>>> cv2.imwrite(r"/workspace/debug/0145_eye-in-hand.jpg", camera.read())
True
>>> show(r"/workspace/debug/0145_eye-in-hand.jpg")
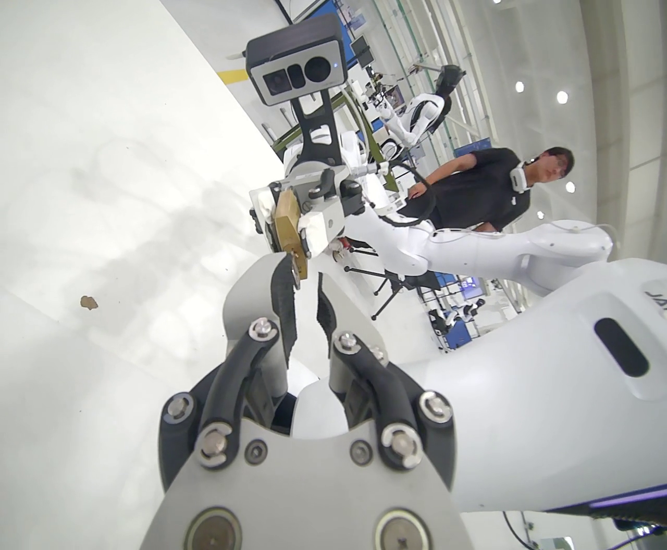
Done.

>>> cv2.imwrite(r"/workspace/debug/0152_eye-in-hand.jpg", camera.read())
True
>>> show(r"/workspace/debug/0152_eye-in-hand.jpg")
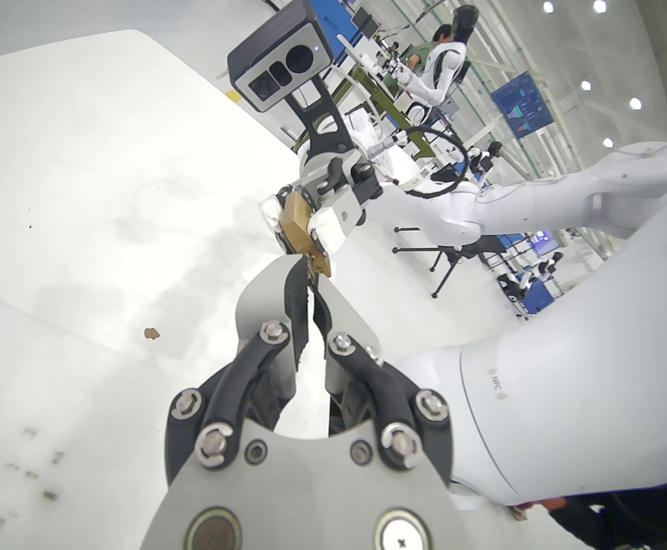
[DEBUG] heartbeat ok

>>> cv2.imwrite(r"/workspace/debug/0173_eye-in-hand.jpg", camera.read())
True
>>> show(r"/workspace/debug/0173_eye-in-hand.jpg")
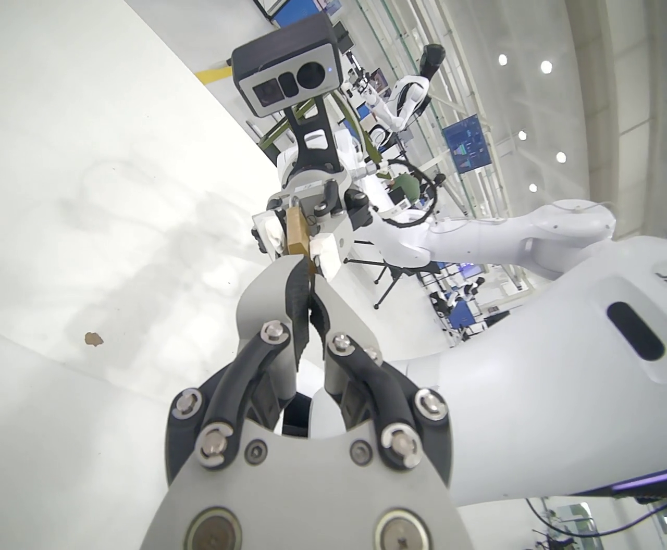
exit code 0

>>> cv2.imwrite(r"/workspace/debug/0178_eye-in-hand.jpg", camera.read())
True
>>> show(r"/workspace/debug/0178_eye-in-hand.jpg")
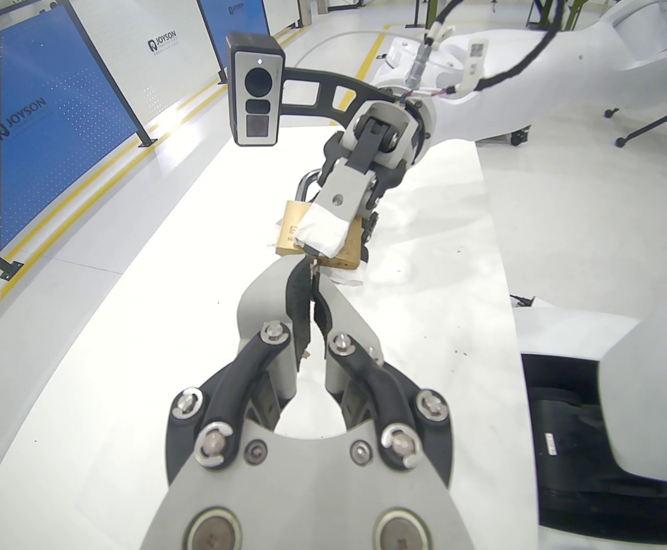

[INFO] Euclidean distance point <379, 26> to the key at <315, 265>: 16.7 ft
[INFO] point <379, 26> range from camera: 11.4 ft
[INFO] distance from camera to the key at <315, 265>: 0.4 ft
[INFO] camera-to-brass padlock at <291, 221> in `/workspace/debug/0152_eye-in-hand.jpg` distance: 0.4 ft
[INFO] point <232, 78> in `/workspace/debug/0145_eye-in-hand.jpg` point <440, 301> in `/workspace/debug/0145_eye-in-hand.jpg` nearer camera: point <232, 78> in `/workspace/debug/0145_eye-in-hand.jpg`
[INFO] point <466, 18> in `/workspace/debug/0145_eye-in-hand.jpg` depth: 12.3 ft
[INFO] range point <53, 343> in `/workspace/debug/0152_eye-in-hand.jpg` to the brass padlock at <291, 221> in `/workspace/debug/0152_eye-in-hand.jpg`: 0.7 ft
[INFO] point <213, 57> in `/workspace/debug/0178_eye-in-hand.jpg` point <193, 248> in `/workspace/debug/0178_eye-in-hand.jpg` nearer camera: point <193, 248> in `/workspace/debug/0178_eye-in-hand.jpg`
